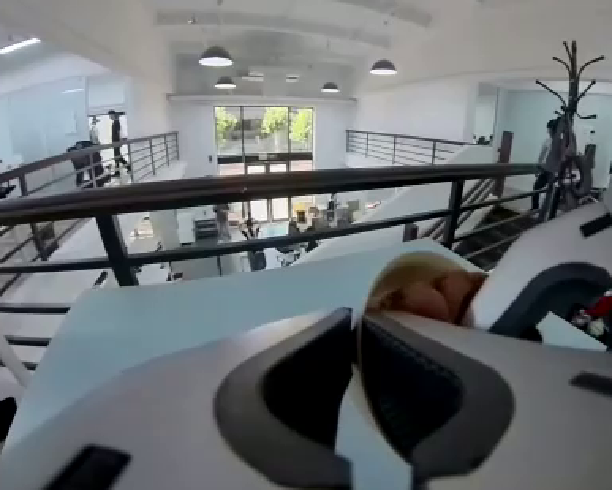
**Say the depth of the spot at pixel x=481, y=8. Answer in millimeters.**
In camera coordinates, the spot at pixel x=481, y=8 has a depth of 2133 millimeters.

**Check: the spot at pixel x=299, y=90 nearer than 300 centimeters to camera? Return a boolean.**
false

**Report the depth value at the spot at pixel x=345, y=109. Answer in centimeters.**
The range from the camera to the spot at pixel x=345, y=109 is 616.1 centimeters.

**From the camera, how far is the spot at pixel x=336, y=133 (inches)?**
The spot at pixel x=336, y=133 lies at roughly 258.1 inches from the camera.

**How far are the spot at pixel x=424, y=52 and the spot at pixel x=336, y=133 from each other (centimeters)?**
distance from the spot at pixel x=424, y=52 to the spot at pixel x=336, y=133 is roughly 343.9 centimeters

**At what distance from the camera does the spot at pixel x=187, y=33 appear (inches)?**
The spot at pixel x=187, y=33 is at a depth of 151.6 inches.

